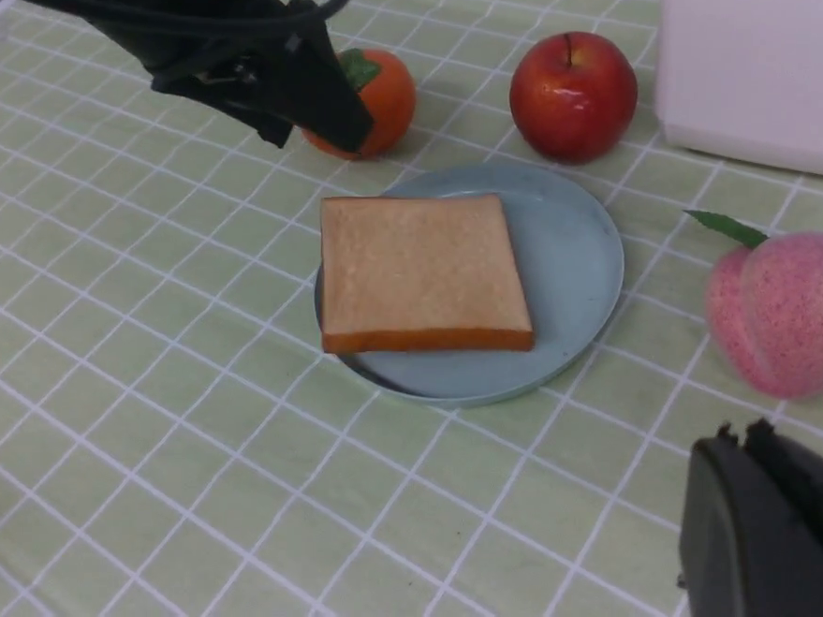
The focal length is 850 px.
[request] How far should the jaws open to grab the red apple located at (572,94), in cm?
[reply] 7.9 centimeters.
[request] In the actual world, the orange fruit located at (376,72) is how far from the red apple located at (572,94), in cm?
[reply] 14.6 centimeters.
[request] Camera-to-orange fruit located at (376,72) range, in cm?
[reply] 59.3 centimeters.
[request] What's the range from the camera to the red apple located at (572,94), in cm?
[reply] 52.0 centimeters.
